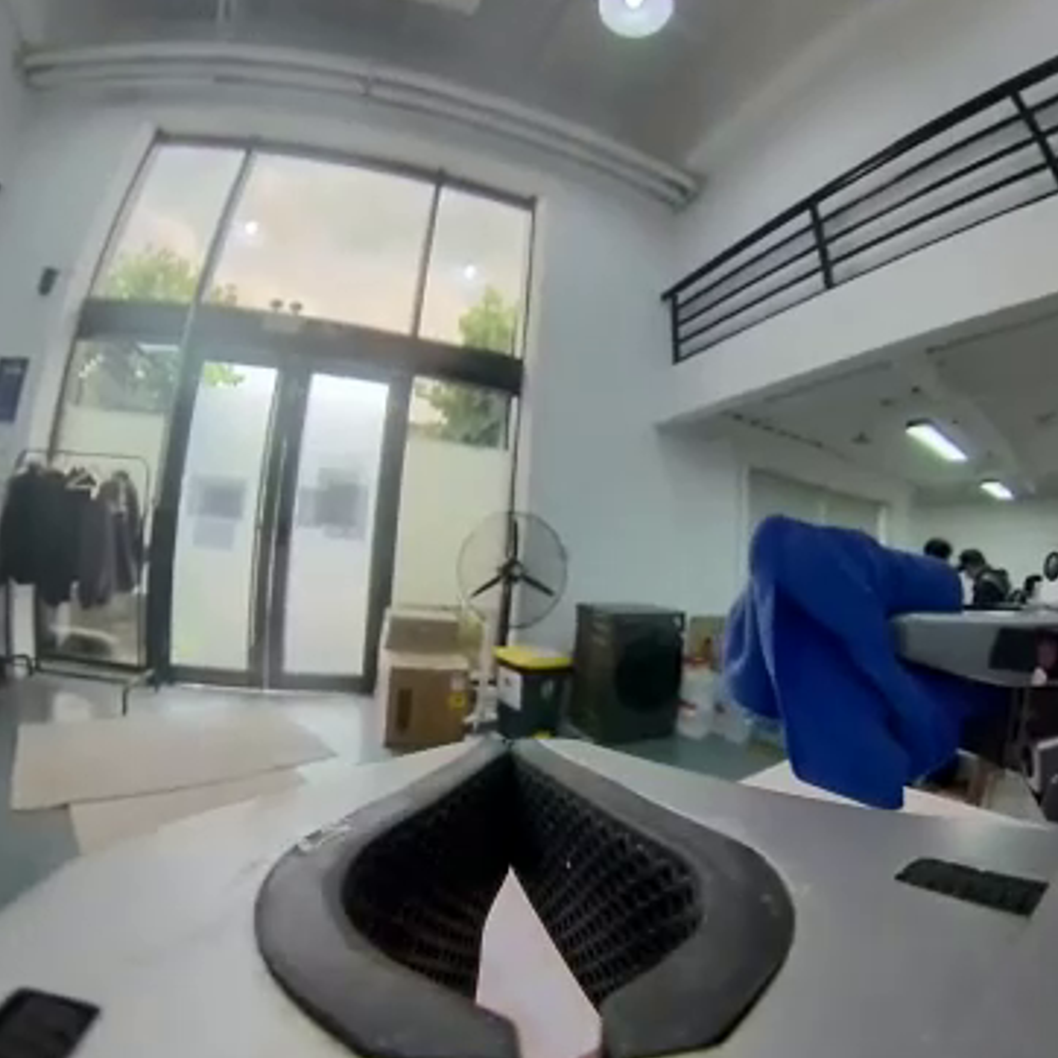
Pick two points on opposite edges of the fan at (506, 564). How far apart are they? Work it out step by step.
Real span ~ 75.9 cm
Endpoints: (477, 530), (548, 612)
Apparent span = sqrt((548 - 477)**2 + (612 - 530)**2) = 108 px
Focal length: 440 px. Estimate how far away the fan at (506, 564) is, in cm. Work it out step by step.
Depth = focal length * real span / apparent span = 440 * 75.9 / 108 = 309.2 cm
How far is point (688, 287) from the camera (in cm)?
352.6
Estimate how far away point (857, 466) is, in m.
4.990
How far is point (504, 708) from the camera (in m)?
2.648
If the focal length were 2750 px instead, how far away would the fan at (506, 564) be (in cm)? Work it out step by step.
Depth = focal length * real span / apparent span = 2750 * 75.9 / 108 = 1932.6 cm
